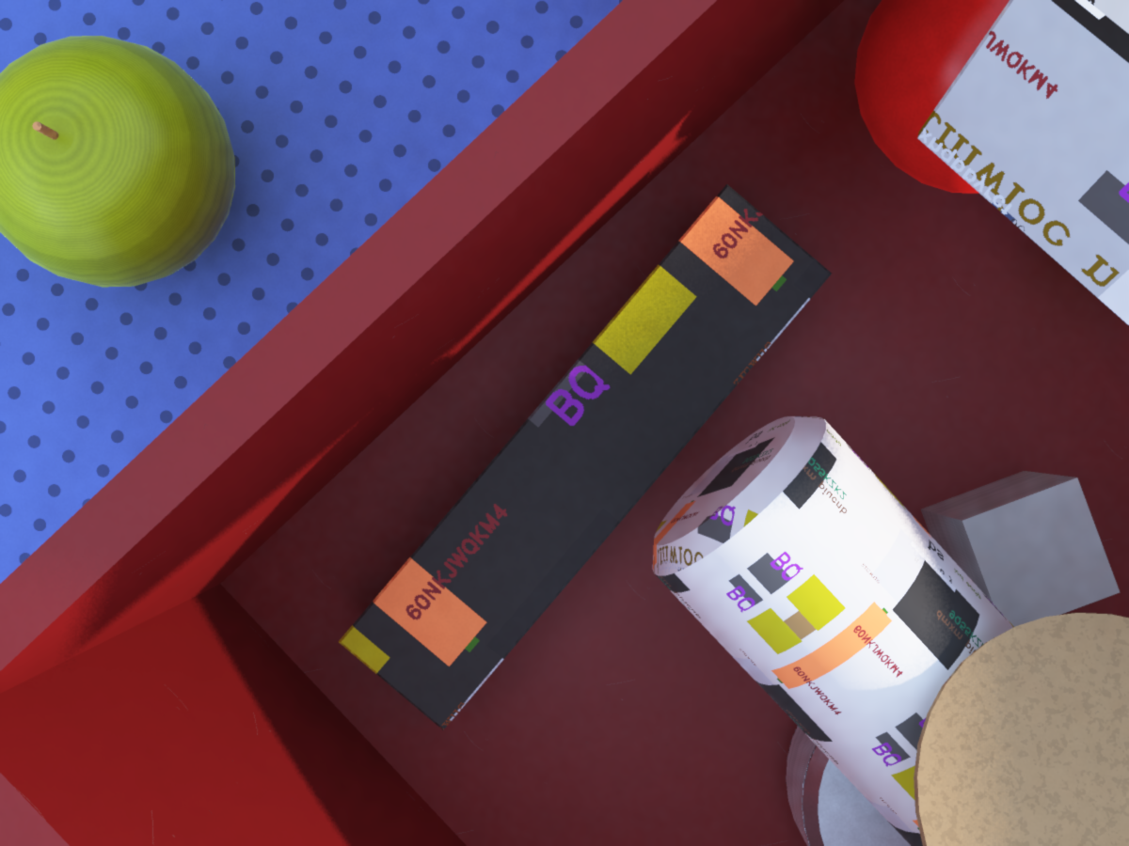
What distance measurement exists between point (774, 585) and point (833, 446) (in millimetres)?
41

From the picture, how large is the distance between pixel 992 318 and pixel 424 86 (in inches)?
8.66

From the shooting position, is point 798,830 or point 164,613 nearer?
point 164,613

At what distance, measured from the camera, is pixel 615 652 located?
0.38m

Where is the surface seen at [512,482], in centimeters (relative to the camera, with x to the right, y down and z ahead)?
(-1.7, 1.9, 34.0)

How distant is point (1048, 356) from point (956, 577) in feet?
0.42

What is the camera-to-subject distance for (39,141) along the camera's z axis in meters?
0.31

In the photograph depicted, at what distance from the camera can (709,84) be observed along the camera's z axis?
0.29 meters

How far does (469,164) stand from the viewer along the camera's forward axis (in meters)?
0.21

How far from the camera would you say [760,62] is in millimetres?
341

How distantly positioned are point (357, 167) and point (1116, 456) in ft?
0.96

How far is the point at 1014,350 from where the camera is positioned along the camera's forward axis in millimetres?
378

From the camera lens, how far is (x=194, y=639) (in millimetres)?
328

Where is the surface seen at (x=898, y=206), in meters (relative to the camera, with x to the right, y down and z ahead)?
(0.120, -0.078, 0.378)

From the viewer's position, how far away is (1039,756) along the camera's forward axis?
0.868ft

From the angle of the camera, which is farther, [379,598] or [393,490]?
[393,490]

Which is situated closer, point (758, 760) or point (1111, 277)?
point (1111, 277)
